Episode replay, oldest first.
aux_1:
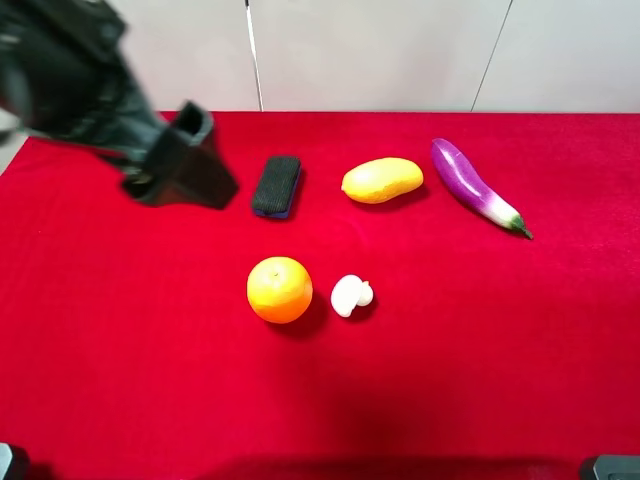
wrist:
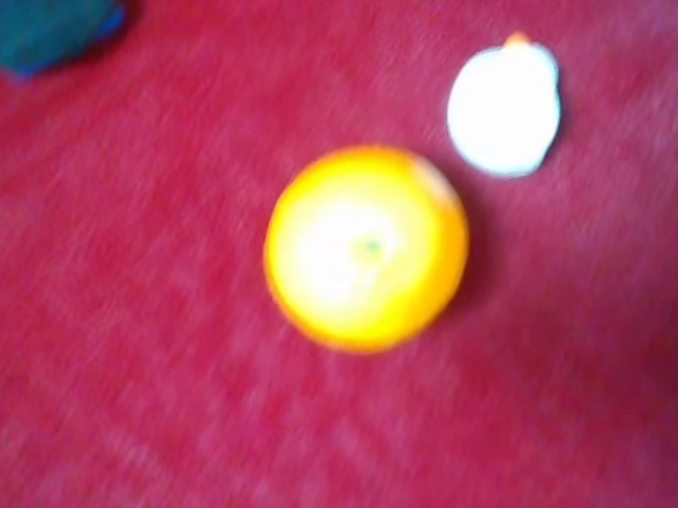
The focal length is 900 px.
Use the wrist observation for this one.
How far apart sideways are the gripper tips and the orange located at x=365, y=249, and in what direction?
Estimate: 11 millimeters to the right.
